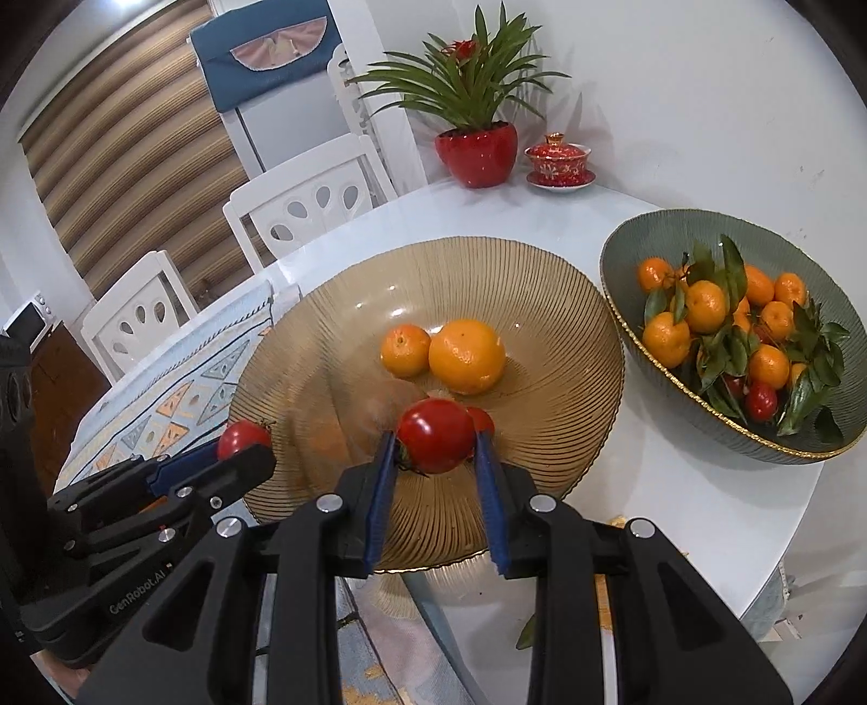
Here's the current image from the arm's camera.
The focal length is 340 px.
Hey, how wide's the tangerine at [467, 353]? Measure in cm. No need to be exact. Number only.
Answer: 5
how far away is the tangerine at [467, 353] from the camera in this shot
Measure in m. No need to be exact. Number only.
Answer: 0.23
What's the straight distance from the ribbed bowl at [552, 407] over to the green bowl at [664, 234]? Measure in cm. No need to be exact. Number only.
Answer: 20
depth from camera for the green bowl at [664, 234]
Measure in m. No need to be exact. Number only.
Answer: 0.24
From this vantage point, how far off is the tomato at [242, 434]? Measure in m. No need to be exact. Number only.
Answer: 0.13
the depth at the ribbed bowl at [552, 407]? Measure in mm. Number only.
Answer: 210
